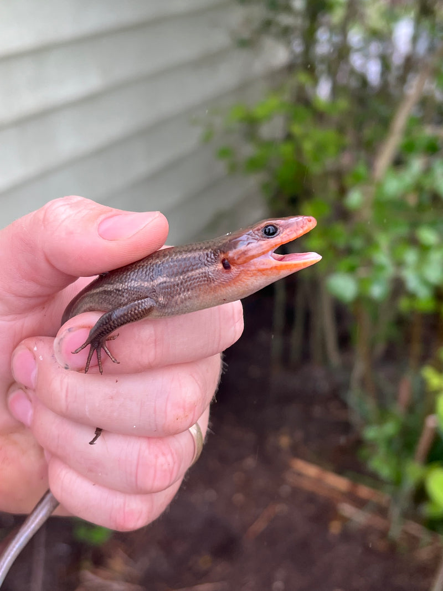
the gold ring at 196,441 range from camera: 0.25 m
